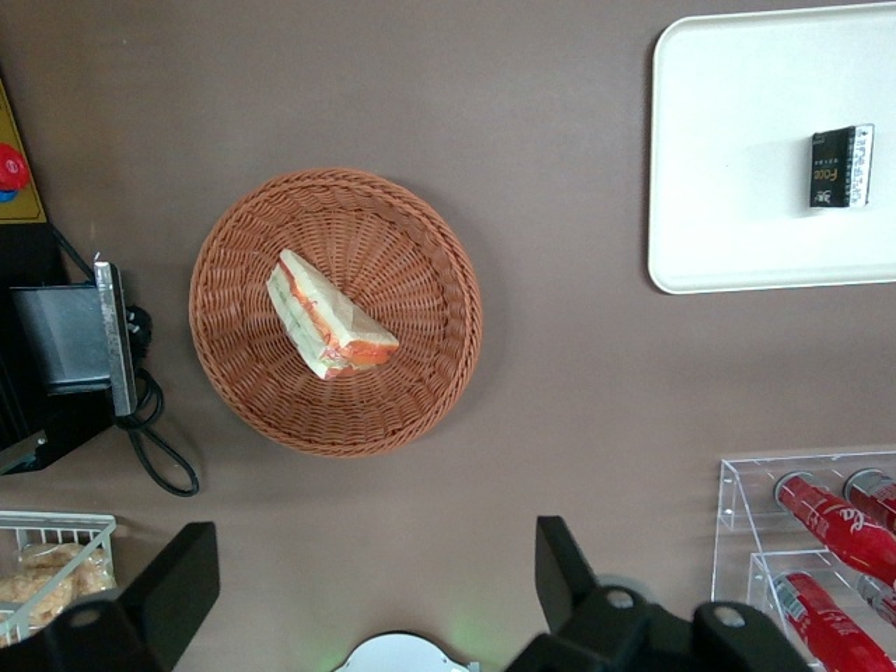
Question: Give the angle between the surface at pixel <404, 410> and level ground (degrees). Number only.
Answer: 54

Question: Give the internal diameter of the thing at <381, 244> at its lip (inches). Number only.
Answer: 11

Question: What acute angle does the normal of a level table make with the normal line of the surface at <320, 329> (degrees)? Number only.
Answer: 47

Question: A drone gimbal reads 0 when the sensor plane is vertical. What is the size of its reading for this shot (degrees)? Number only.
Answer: 76

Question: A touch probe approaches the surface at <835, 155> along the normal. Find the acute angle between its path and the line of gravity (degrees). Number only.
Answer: 86

